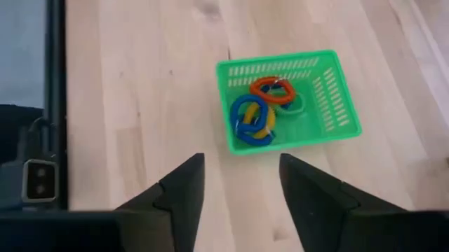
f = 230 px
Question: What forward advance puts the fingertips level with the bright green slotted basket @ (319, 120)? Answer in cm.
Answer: I'd say 20.1 cm.

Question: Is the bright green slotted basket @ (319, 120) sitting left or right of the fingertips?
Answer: Right, that's it.

